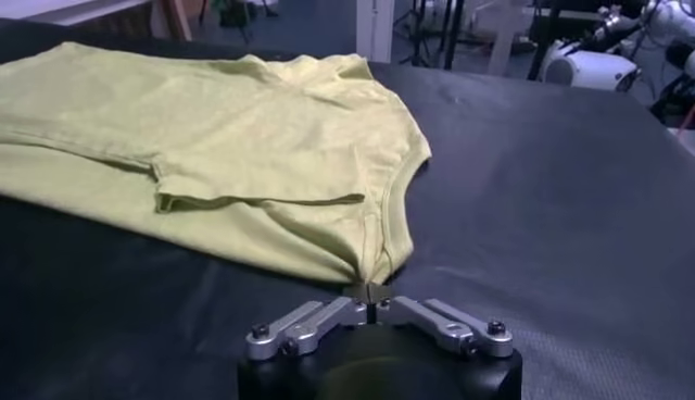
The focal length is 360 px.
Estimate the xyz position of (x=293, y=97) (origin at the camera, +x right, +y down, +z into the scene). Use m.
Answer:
(-0.070, -0.137, 0.451)

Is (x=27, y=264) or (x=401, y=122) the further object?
(x=401, y=122)

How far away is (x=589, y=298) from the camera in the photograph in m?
0.237

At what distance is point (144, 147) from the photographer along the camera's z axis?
35.3cm

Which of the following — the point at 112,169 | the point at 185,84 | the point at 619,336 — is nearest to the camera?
the point at 619,336

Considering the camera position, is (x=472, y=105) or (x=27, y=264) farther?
(x=472, y=105)

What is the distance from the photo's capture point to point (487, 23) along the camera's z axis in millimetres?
3131

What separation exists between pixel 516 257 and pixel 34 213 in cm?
37.9

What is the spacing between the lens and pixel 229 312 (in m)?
0.223

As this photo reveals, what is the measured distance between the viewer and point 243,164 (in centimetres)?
33.7

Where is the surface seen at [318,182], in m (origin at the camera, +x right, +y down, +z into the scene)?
(-0.027, -0.022, 0.319)

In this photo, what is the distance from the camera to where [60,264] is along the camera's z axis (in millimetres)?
247

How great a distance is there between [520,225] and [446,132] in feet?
0.490

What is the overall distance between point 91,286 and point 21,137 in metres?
0.239

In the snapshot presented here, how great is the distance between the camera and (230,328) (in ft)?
0.705

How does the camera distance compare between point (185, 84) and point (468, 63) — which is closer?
point (185, 84)

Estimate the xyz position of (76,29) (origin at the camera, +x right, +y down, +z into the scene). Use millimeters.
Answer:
(-494, -319, 642)

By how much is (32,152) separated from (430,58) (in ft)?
9.509

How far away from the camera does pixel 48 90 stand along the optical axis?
0.451 metres

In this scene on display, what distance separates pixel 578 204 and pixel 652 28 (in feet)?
4.365

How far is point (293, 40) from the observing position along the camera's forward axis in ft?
10.530

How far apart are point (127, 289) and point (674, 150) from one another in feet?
1.733

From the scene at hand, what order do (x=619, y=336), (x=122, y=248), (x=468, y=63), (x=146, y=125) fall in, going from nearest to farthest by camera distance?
1. (x=619, y=336)
2. (x=122, y=248)
3. (x=146, y=125)
4. (x=468, y=63)
